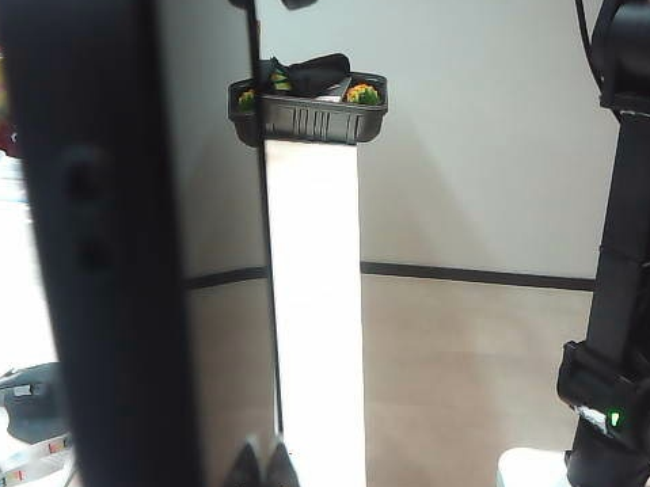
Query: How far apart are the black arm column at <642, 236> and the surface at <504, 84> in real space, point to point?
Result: Around 1.84 m
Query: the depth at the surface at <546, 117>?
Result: Around 2.15 m
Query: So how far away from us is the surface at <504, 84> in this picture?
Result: Around 2.12 m
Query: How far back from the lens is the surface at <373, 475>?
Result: Around 1.50 m
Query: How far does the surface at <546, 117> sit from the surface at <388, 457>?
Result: Around 1.28 m
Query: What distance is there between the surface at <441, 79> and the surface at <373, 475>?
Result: Around 1.31 m
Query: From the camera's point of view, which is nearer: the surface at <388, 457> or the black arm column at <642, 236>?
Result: The black arm column at <642, 236>
